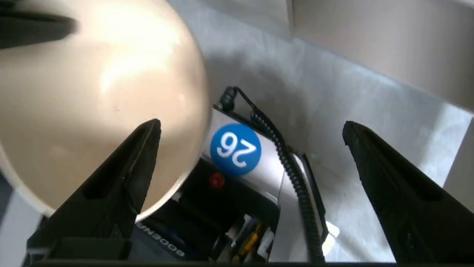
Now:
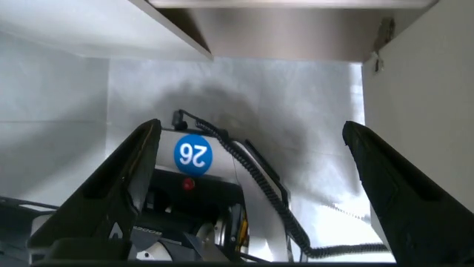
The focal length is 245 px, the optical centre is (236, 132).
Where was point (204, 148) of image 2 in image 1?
[253, 148]
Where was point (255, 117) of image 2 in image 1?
[305, 122]
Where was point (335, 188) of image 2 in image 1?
[362, 231]
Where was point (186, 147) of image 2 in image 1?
[230, 138]
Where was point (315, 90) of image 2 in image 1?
[388, 119]
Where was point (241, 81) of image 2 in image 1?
[306, 75]
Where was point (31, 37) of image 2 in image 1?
out of view
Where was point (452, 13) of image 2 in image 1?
out of view
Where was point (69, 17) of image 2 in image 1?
out of view
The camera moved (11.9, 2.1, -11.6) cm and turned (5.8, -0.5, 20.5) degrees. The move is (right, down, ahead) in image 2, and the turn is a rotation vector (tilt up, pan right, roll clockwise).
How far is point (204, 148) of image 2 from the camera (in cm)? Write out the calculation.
In image 1: (253, 148)
Lens distortion: small
Corrected for the turn = (253, 148) rotated by (-5.8, 0.5, -20.5) degrees = (264, 165)
Parallax in x = 264 − 204 = 60 px
Pixels from centre = 264 − 236 = 28 px
Depth = (focal length × move right − pixels from centre × move ahead) / parallax = (245 × 11.9 − 28 × (-11.6)) / 60 = (2915.5 − (-324.8)) / 60 = 3240.3 / 60 = 54.0 cm
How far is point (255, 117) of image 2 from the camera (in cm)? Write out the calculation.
In image 1: (305, 122)
Lens distortion: small
Corrected for the turn = (305, 122) rotated by (-5.8, 0.5, -20.5) degrees = (304, 122)
Parallax in x = 304 − 255 = 49 px
Pixels from centre = 304 − 236 = 68 px
Depth = (focal length × move right − pixels from centre × move ahead) / parallax = (245 × 11.9 − 68 × (-11.6)) / 49 = (2915.5 − (-788.8)) / 49 = 3704.3 / 49 = 75.6 cm
